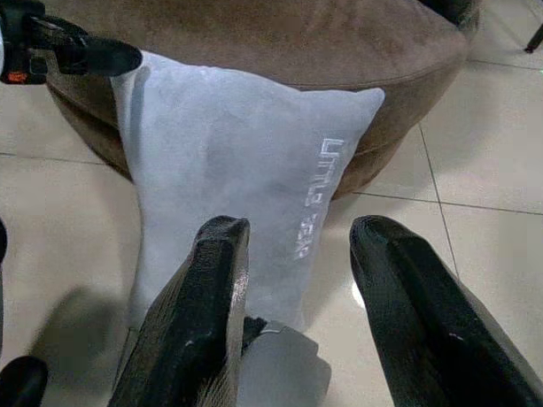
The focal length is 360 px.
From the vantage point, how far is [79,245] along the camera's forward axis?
0.627 metres

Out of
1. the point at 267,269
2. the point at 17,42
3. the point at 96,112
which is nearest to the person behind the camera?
the point at 17,42

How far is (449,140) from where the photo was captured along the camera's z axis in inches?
34.79

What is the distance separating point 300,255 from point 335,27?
0.265 meters

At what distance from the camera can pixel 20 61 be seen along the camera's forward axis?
25.3 centimetres

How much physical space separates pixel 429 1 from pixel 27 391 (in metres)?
0.770

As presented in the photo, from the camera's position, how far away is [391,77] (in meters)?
0.423

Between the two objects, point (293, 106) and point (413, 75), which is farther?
point (413, 75)

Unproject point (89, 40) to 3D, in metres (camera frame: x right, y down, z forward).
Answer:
(-0.140, -0.126, 0.272)

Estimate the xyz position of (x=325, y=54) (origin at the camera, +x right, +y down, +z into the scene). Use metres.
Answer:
(0.059, -0.164, 0.391)

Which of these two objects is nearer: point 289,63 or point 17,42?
point 17,42

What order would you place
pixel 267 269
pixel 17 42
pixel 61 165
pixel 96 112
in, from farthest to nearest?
1. pixel 61 165
2. pixel 96 112
3. pixel 267 269
4. pixel 17 42

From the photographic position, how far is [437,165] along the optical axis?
83.5cm

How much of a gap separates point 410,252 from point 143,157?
33.4 cm

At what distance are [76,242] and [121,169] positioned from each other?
0.160 metres

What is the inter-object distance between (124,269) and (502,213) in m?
0.779

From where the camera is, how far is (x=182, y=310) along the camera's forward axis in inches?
2.38

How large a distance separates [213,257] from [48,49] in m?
0.282

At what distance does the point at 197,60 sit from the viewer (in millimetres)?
366

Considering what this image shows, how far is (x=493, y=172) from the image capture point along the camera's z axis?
84.0 cm

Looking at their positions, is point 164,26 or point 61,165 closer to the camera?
point 164,26

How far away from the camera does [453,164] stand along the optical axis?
2.764 ft

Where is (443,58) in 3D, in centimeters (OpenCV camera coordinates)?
(22.3, -18.9, 46.2)
